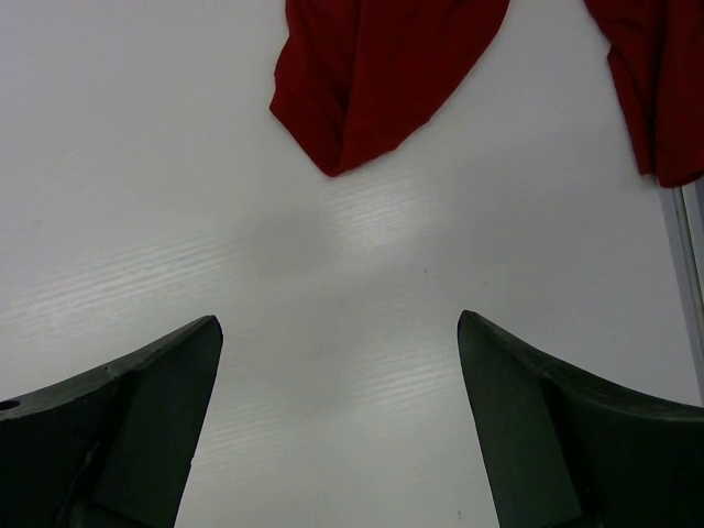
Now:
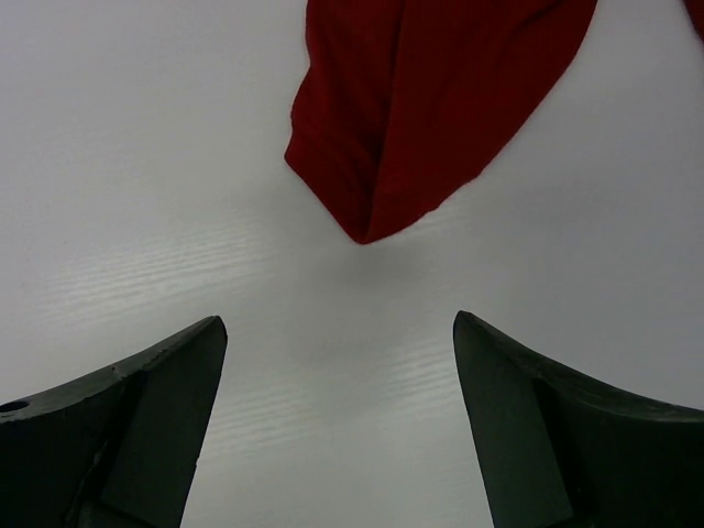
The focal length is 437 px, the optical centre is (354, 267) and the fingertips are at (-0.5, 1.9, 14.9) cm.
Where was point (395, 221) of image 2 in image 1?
[361, 155]
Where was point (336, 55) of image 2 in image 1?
[310, 25]
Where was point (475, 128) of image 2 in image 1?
[423, 82]
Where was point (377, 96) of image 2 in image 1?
[345, 56]
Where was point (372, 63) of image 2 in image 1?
[340, 30]
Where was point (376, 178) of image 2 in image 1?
[344, 121]
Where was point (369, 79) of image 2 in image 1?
[337, 44]
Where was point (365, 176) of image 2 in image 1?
[336, 122]
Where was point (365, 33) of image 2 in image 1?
[334, 7]
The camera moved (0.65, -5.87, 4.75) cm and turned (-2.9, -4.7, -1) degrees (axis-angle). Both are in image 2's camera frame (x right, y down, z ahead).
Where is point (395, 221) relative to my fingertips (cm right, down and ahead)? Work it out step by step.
In image 1: (361, 155)
Lens distortion: small
Corrected for the turn = (361, 155) rotated by (2.9, 4.7, 1) degrees = (400, 131)
Shift in y = 131 - 221 = -90 px
Pixels from centre = 131 - 267 = -136 px
Depth = (focal length * move down - pixels from centre * move ahead) / shift = (437 * (-5.87) - (-136) * 4.75) / (-90) = (-2565.19 - (-646)) / (-90) = -1919.19 / (-90) = 21.3 cm
Right of the camera = (x - centre x) * depth / focal length = (395 - 354) * 21.3 / 437 = 2.0 cm
Down from the camera = (y - centre y) * depth / focal length = (221 - 267) * 21.3 / 437 = -2.2 cm
Offset = (right, down, depth) - fingertips = (2.0, -2.2, 21.3) - (-0.5, 1.9, 14.9) = (2.5, -4.1, 6.4) cm
Would closing now pinch that exact spot? no
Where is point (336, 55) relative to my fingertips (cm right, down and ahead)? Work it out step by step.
In image 1: (310, 25)
Lens distortion: small
Corrected for the turn = (310, 25) rotated by (2.9, 4.7, 1) degrees = (350, -4)
Shift in y = -4 - 55 = -59 px
Pixels from centre = -4 - 267 = -271 px
Depth = (focal length * move down - pixels from centre * move ahead) / shift = (437 * (-5.87) - (-271) * 4.75) / (-59) = (-2565.19 - (-1287.25)) / (-59) = -1277.94 / (-59) = 21.7 cm
Right of the camera = (x - centre x) * depth / focal length = (336 - 354) * 21.7 / 437 = -0.9 cm
Down from the camera = (y - centre y) * depth / focal length = (55 - 267) * 21.7 / 437 = -10.5 cm
Offset = (right, down, depth) - fingertips = (-0.9, -10.5, 21.7) - (-0.5, 1.9, 14.9) = (-0.4, -12.4, 6.8) cm
Would closing now pinch that exact spot? no
